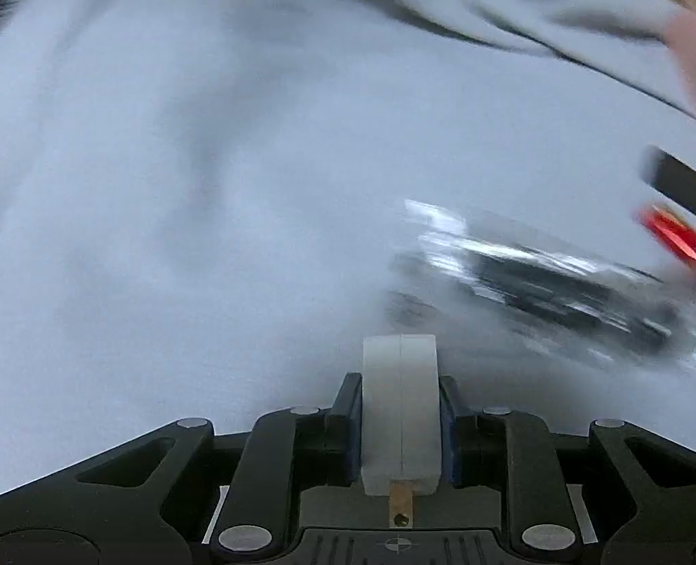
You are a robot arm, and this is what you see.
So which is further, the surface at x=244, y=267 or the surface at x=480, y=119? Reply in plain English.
That would be the surface at x=480, y=119.
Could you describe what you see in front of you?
My black gripper with pale fingertips is over a pale, bluish-grey cloth. A dark item in clear plastic lies to the right, with a red item and a black item near the right edge. Much of the view is blurred, and the cloth is folded near the top.
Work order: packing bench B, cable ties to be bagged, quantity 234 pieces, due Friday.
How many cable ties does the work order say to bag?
234 pieces
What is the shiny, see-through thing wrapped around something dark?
A clear plastic wrapper or bag
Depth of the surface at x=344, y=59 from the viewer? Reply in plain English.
It's roughly 292mm from the lens.
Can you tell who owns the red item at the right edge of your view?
No, I can't tell its owner.
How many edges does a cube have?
Twelve edges
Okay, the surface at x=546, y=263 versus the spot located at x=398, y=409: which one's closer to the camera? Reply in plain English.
The spot located at x=398, y=409, by the look of it.
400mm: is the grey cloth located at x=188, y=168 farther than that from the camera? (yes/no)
No
